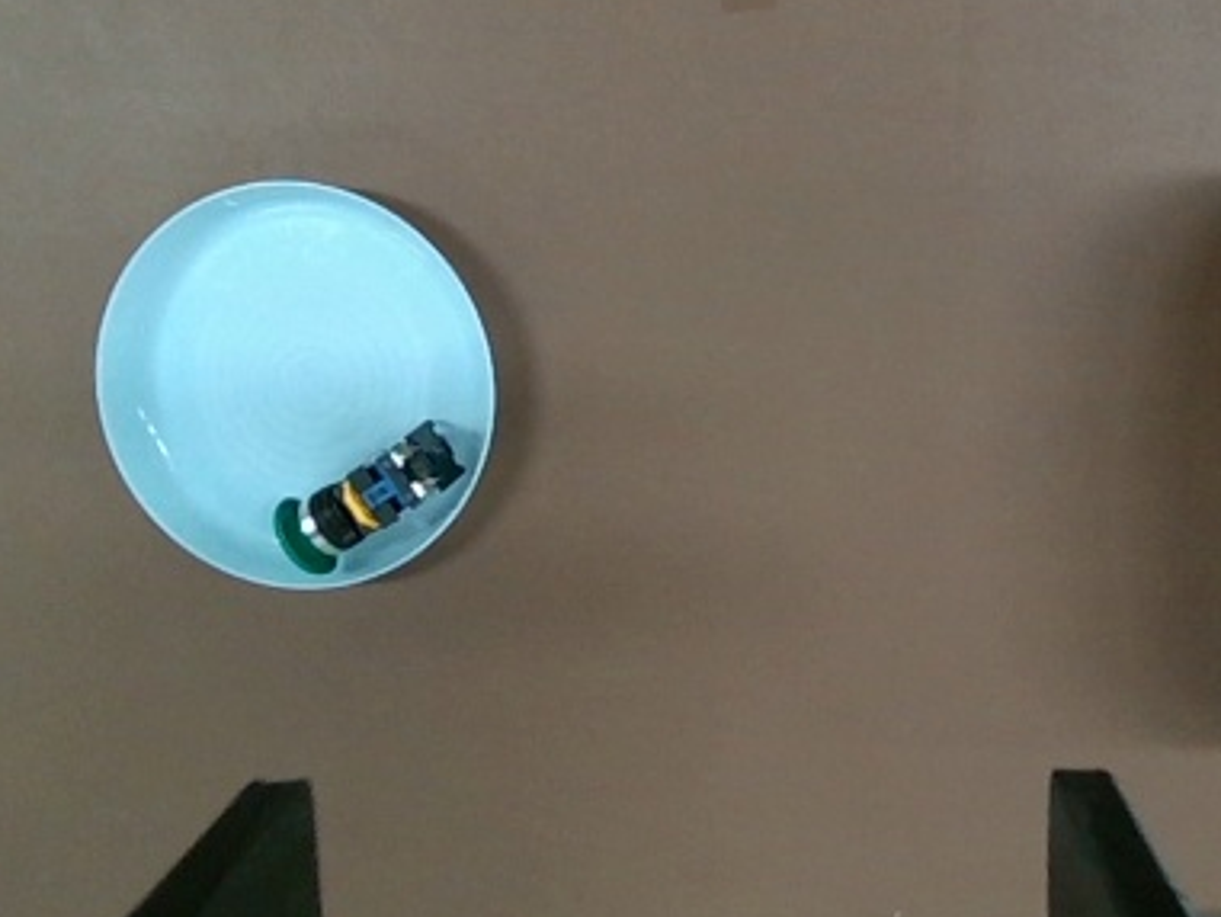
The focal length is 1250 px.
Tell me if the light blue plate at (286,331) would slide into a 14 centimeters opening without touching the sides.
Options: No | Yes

No

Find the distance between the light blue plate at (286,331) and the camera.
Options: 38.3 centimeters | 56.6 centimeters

56.6 centimeters

